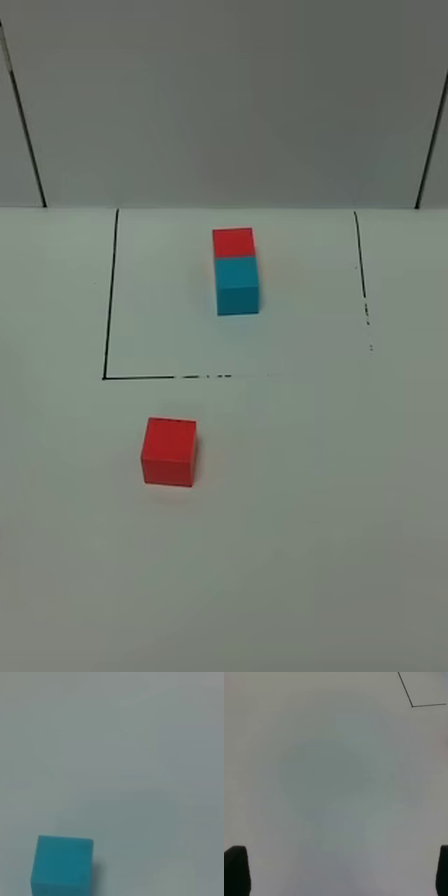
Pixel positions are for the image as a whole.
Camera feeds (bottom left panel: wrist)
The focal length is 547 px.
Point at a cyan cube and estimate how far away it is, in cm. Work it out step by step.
Location: (63, 873)
Opposite edges: (32, 872), (92, 876)
Size in the image = sqrt((92 - 32)^2 + (876 - 872)^2) = 60 px
Physical size ≈ 4.3 cm
Depth = focal length * physical size / size in the image = 547 * 4.3 / 60 = 39.2 cm
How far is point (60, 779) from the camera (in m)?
0.511
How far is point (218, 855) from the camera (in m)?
0.448
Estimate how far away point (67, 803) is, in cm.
49.2
